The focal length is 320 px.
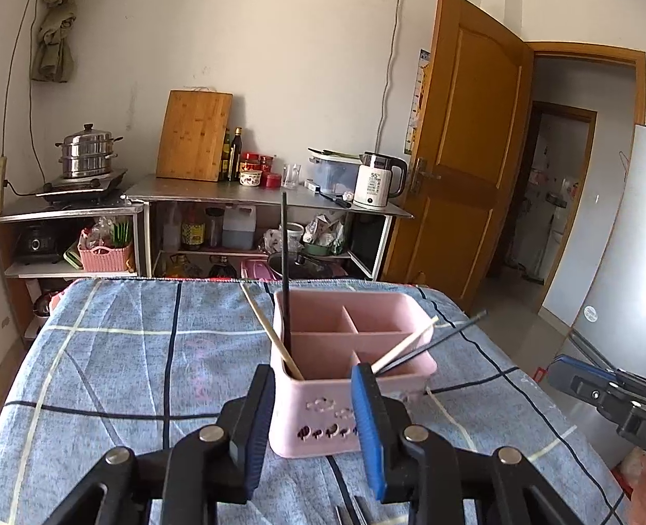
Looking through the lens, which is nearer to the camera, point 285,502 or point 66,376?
point 285,502

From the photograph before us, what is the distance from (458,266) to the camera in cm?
180.4

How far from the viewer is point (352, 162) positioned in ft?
4.662

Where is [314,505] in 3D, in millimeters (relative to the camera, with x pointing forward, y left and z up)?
(222, 6, -214)

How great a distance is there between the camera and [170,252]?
139.8 cm

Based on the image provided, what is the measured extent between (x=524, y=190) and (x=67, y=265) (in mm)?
3907

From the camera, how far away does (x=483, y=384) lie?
0.420 meters

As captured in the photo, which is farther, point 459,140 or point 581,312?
point 459,140

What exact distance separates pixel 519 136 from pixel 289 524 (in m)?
2.079

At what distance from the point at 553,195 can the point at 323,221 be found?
131.43 inches

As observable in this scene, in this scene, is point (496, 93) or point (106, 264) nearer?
point (106, 264)

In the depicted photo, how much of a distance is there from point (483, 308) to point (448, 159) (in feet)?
4.700

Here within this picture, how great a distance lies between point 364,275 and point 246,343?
120.6 cm

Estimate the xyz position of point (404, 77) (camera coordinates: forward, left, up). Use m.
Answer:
(1.579, -0.479, 1.082)

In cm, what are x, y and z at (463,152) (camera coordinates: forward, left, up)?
(147.8, -73.0, 58.3)

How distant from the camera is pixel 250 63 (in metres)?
1.316

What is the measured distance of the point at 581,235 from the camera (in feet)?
6.877

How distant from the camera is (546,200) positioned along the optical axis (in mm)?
3154

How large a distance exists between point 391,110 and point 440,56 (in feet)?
1.556

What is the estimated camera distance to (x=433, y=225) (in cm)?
160.5

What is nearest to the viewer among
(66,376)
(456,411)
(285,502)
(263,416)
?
(263,416)

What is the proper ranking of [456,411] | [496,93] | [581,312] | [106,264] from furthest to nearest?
1. [496,93]
2. [106,264]
3. [581,312]
4. [456,411]

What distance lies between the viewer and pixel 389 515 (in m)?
0.219
